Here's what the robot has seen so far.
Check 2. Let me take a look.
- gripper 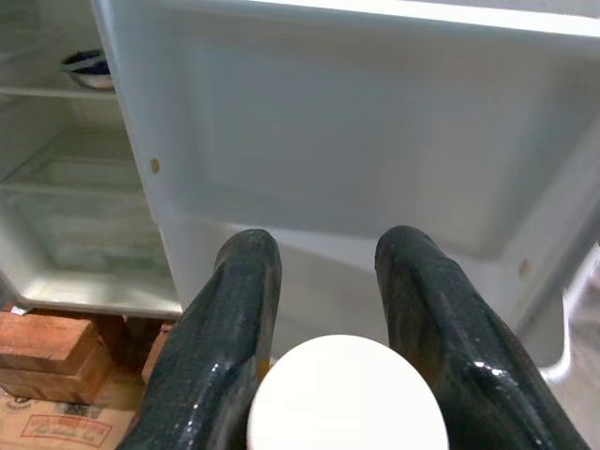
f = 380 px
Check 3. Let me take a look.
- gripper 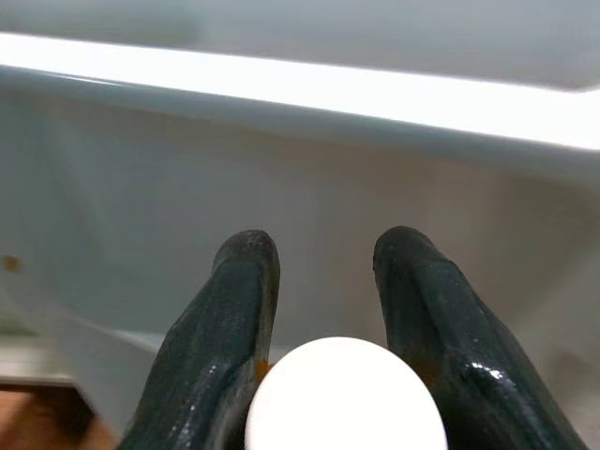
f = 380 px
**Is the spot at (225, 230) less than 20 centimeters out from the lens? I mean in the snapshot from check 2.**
no

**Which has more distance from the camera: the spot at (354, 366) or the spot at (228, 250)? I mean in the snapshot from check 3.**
The spot at (228, 250) is deeper.

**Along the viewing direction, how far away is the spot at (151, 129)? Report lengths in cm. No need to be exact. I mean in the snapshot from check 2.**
Looks like 35 centimeters.

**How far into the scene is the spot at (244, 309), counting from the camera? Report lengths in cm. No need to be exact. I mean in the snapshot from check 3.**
About 6 centimeters.

